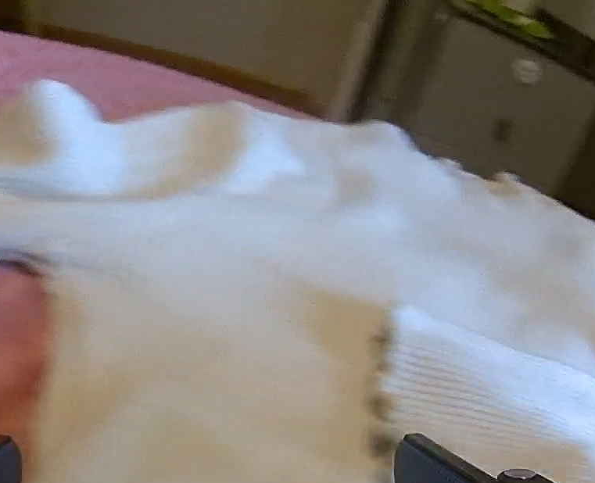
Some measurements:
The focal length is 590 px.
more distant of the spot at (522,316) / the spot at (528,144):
the spot at (528,144)
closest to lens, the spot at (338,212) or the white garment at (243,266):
the white garment at (243,266)
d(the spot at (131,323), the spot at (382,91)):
130.7 cm
